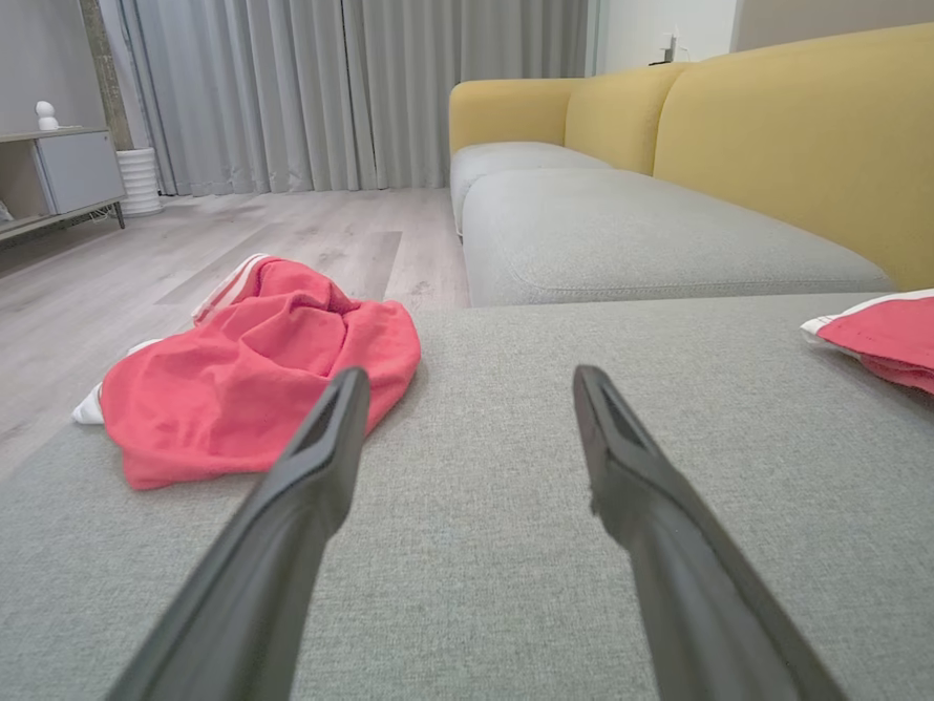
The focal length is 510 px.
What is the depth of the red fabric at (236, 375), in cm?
31.6
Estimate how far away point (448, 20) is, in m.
3.313
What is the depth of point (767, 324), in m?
0.418
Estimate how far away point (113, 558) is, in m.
0.230
